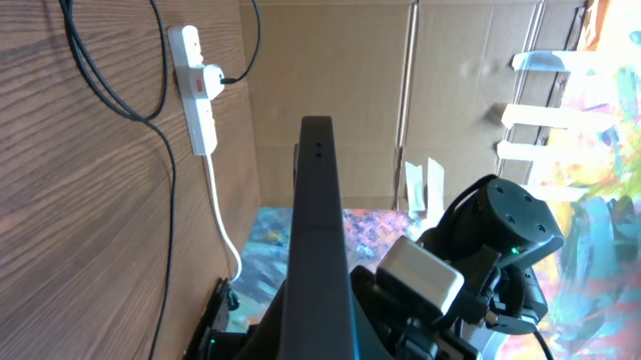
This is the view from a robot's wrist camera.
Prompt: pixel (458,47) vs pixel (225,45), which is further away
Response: pixel (458,47)

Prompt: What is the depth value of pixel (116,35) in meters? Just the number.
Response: 0.366

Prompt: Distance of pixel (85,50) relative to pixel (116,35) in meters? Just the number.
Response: 0.065

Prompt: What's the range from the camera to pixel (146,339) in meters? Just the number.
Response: 0.430

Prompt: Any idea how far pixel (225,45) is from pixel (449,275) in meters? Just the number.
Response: 0.710

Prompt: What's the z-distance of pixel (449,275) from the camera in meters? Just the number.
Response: 0.174

